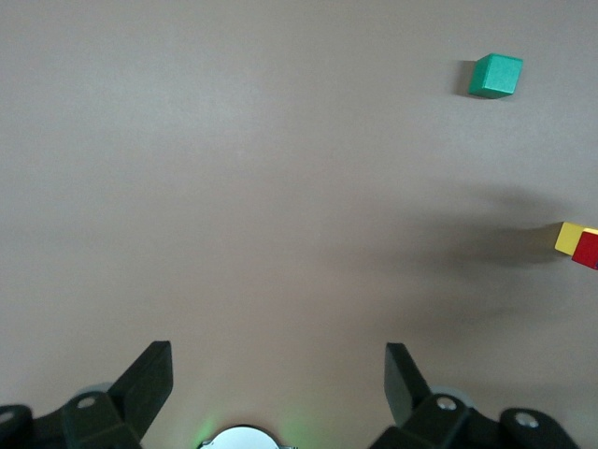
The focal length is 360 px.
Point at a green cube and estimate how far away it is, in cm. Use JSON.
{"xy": [495, 76], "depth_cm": 52.5}
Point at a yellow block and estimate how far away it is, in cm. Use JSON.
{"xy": [569, 237], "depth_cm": 59.9}
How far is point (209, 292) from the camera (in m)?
0.65
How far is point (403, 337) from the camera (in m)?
0.67
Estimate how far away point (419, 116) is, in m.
0.58
